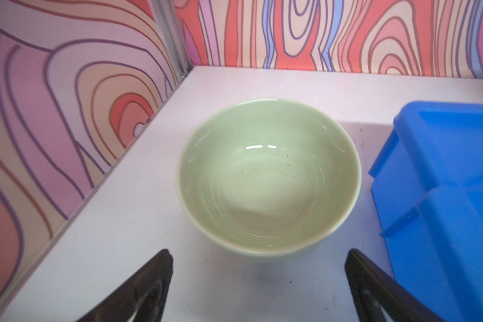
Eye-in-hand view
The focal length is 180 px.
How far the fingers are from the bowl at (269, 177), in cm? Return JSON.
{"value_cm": 13.8}
